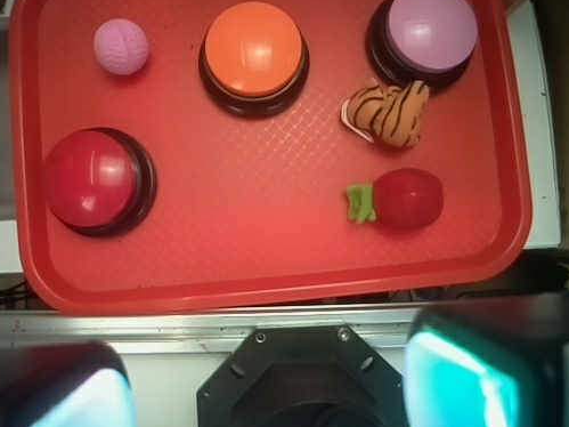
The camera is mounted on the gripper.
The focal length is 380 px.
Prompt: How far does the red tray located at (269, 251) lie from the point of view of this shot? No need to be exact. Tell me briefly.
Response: Estimated at 0.30m.

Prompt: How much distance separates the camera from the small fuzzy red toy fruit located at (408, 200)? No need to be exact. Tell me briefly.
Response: 0.27m, roughly.

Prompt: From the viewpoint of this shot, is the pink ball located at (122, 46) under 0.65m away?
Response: Yes.

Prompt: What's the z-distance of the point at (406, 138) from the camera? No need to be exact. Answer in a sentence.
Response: The point at (406, 138) sits about 0.28m away.

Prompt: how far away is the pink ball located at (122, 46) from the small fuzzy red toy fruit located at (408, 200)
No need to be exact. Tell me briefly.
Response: ~0.24m

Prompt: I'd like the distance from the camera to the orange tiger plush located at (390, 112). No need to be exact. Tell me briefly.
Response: Approximately 0.28m.

